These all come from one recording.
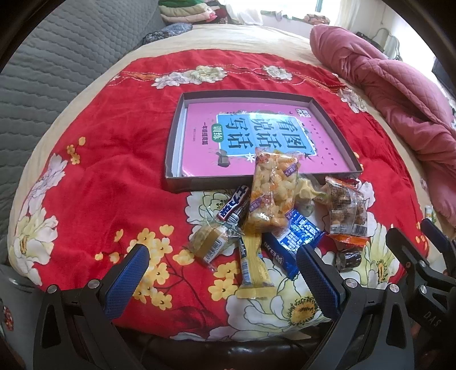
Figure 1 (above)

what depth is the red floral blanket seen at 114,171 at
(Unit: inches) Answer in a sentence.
Seen from the camera, the red floral blanket seen at 114,171 lies at a depth of 9.2 inches.
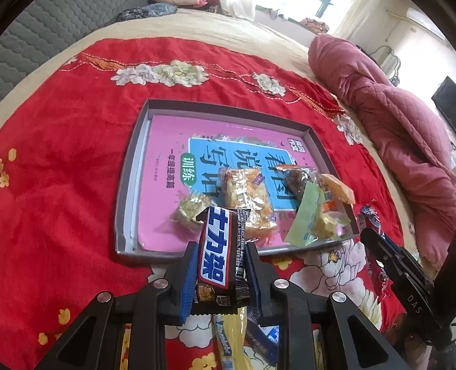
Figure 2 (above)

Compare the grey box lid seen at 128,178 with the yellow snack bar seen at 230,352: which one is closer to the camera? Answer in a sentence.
Between the grey box lid seen at 128,178 and the yellow snack bar seen at 230,352, the one that comes first in depth is the yellow snack bar.
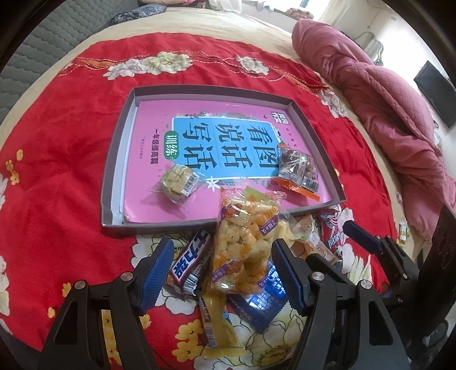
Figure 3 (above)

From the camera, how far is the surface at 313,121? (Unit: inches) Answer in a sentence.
The photo places the surface at 313,121 at a depth of 12.3 inches.
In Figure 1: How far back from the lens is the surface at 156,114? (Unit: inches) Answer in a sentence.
Measured from the camera, the surface at 156,114 is 12.0 inches away.
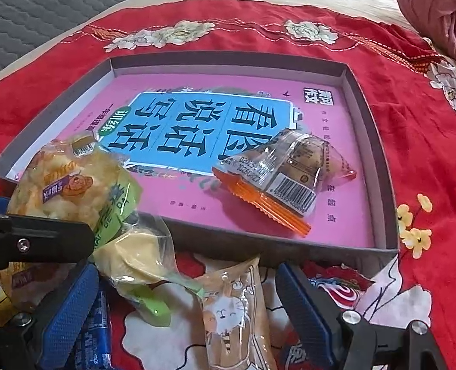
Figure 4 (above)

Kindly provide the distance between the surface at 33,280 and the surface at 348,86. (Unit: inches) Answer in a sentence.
Measured in 3D, the distance from the surface at 33,280 to the surface at 348,86 is 11.9 inches.
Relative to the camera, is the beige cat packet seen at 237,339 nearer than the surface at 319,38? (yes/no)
yes
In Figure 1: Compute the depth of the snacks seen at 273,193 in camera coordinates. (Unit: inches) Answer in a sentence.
Relative to the camera, the snacks seen at 273,193 sit at a depth of 6.8 inches.
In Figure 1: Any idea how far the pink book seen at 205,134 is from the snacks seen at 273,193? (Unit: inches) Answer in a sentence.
The 3D distance between the pink book seen at 205,134 and the snacks seen at 273,193 comes to 6.8 inches.
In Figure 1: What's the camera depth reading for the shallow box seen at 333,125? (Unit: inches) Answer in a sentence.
The shallow box seen at 333,125 appears at a camera distance of 11.1 inches.
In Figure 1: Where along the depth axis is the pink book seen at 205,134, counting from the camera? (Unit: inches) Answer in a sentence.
The pink book seen at 205,134 lies at roughly 11.3 inches from the camera.
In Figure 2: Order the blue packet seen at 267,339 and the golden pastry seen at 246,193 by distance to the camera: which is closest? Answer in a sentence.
Of the blue packet seen at 267,339 and the golden pastry seen at 246,193, the camera is closer to the blue packet.
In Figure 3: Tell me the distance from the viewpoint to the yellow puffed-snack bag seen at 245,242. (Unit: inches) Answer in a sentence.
The yellow puffed-snack bag seen at 245,242 sits 5.0 inches from the camera.
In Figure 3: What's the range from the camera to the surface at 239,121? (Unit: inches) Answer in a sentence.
The surface at 239,121 is at a depth of 10.5 inches.
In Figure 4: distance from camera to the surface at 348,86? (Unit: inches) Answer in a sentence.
The distance between the lens and the surface at 348,86 is 9.6 inches.
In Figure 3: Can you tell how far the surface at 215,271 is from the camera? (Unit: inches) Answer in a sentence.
The depth at the surface at 215,271 is 4.9 inches.
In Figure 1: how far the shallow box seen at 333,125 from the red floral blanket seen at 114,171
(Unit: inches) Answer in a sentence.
The actual distance between the shallow box seen at 333,125 and the red floral blanket seen at 114,171 is close to 16.0 inches.
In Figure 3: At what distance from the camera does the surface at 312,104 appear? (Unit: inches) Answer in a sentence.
Measured from the camera, the surface at 312,104 is 14.0 inches away.
